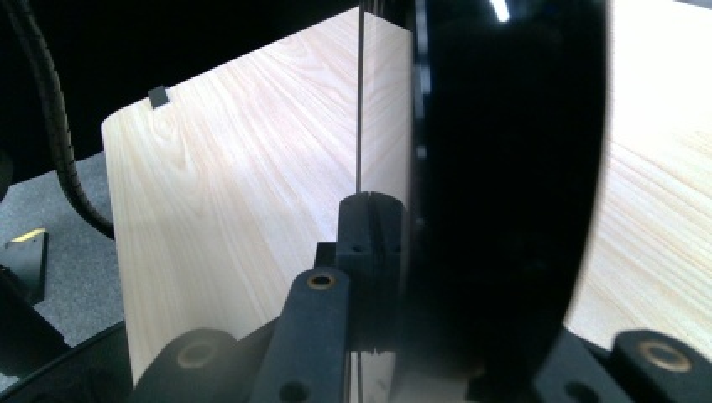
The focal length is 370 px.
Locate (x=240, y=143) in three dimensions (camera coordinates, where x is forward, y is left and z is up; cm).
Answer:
(35.5, 11.1, 5.6)

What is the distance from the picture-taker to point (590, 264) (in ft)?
0.719

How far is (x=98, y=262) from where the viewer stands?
115.6 centimetres

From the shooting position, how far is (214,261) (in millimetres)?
268

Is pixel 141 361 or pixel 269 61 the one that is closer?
pixel 141 361

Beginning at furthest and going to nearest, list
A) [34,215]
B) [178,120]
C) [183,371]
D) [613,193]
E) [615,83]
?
1. [34,215]
2. [178,120]
3. [615,83]
4. [613,193]
5. [183,371]

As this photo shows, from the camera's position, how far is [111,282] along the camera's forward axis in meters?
1.098

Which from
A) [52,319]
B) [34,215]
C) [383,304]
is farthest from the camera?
[34,215]

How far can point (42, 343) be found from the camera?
40.0 cm

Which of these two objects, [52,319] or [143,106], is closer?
[143,106]

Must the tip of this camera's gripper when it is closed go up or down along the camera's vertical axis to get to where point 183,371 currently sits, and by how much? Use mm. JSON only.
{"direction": "down", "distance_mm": 20}

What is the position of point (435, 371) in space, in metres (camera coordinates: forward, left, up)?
(0.065, -0.014, -0.030)

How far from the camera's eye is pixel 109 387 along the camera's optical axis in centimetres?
31.4

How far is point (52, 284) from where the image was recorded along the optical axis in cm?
112.4

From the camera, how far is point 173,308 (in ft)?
0.814

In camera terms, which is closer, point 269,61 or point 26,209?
point 269,61

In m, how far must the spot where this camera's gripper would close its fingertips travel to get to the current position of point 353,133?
0.233

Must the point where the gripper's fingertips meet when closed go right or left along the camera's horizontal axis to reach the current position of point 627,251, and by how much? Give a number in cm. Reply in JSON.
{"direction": "right", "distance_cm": 15.7}

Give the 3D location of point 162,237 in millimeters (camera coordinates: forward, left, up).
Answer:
(292, 155, -29)

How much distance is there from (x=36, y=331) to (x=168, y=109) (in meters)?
0.281

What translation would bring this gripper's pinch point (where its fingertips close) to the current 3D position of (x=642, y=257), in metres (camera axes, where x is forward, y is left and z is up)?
(0.104, -0.163, -0.027)

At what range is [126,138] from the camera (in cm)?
39.5

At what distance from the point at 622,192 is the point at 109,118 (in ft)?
1.689

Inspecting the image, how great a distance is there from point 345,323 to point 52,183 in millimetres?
1845

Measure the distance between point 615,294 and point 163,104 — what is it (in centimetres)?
46.5

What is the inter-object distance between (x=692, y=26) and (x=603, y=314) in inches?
13.23

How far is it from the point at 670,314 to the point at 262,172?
0.966 ft
